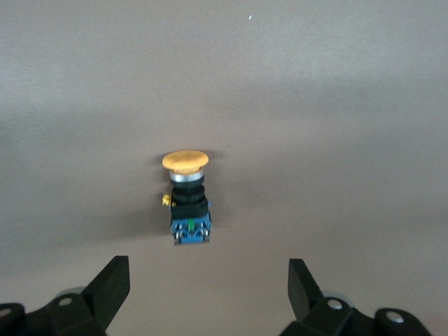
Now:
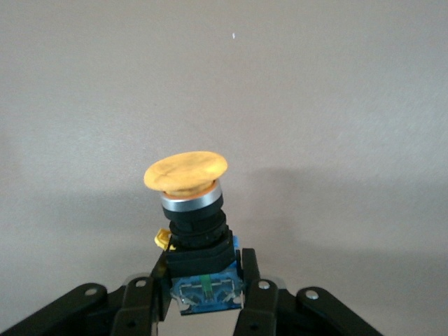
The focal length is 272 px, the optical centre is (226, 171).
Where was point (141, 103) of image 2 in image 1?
[160, 87]
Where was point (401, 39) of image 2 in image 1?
[382, 33]
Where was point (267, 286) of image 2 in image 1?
on the gripper
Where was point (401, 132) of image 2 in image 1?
[373, 109]
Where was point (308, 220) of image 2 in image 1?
[307, 178]
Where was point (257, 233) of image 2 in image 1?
[271, 193]
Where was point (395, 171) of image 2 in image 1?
[366, 138]
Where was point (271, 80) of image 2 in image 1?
[283, 65]
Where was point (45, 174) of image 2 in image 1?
[57, 164]
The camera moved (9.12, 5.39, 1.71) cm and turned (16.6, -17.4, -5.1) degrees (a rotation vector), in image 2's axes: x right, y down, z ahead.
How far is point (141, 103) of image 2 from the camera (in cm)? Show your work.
Match in image 1: (160, 87)
Lens distortion: small
Corrected for the turn = (160, 87) rotated by (-16.6, 17.4, 5.1) degrees = (249, 168)
Parallax in x = 249 − 141 = 108 px
Pixels from centre = 249 − 226 = 23 px
Depth = (focal length × move right − pixels from centre × move ahead) / parallax = (272 × 9.12 − 23 × 1.71) / 108 = (2480.64 − 39.33) / 108 = 2441.31 / 108 = 22.6 cm
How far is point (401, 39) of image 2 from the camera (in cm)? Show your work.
Match in image 1: (382, 33)
Lens distortion: small
Corrected for the turn = (382, 33) rotated by (-16.6, 17.4, 5.1) degrees = (504, 119)
Parallax in x = 504 − 401 = 103 px
Pixels from centre = 504 − 226 = 278 px
Depth = (focal length × move right − pixels from centre × move ahead) / parallax = (272 × 9.12 − 278 × 1.71) / 103 = (2480.64 − 475.38) / 103 = 2005.26 / 103 = 19.5 cm
